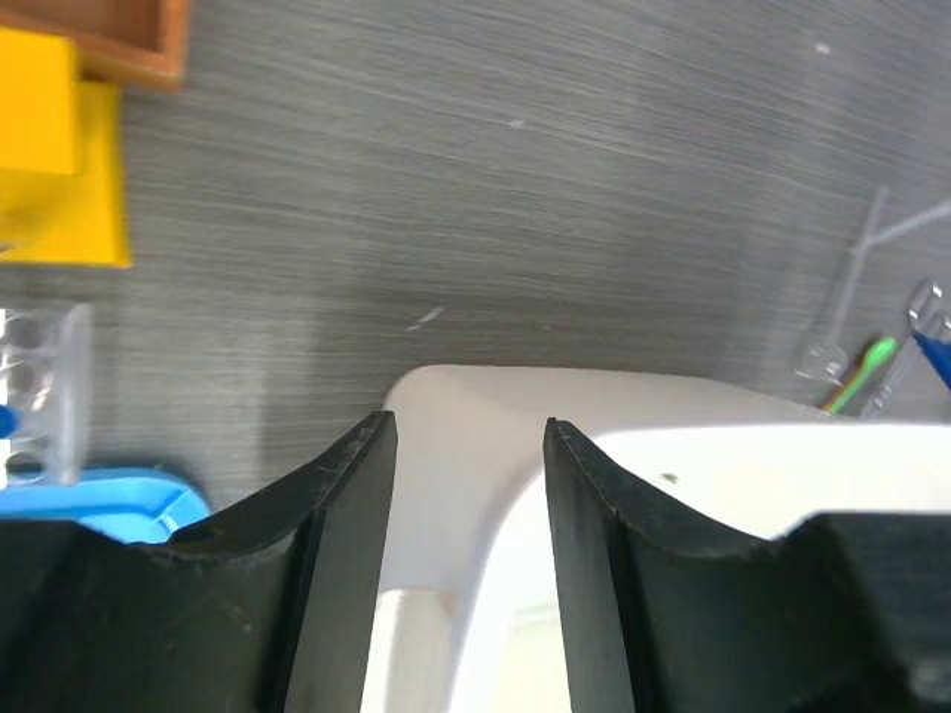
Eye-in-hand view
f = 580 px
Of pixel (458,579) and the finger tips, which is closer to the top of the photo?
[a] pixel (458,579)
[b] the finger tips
b

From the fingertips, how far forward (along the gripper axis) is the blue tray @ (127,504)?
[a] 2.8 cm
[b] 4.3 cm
b

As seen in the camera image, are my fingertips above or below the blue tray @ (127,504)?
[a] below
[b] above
b

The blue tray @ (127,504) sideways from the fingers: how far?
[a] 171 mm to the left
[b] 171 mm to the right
a

